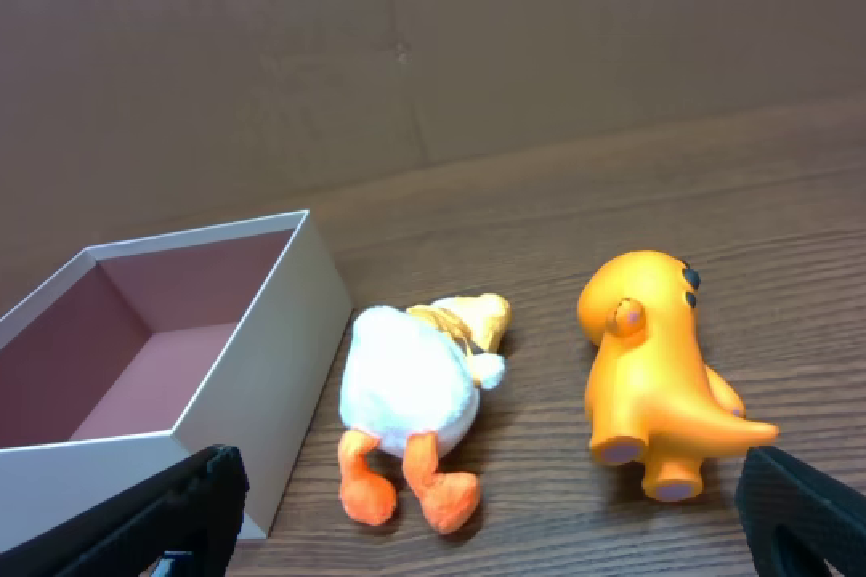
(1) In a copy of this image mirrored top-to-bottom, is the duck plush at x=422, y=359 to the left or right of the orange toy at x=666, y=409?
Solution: Left
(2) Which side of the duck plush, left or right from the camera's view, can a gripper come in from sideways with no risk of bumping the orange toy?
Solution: Left
